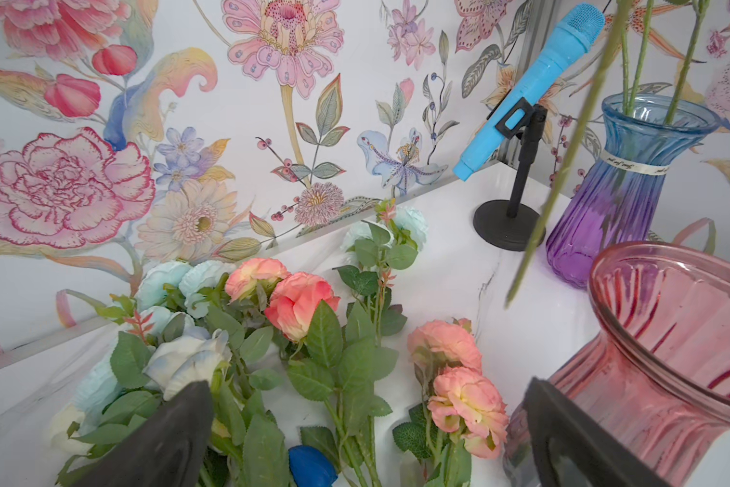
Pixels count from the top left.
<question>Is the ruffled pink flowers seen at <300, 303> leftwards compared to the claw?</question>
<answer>Yes</answer>
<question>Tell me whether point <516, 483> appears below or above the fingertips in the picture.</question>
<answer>Below</answer>
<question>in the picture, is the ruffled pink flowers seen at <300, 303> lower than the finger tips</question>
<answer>No</answer>
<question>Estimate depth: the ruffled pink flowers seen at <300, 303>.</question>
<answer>Roughly 12.8 inches</answer>
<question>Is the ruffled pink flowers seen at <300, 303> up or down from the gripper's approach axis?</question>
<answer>Down</answer>
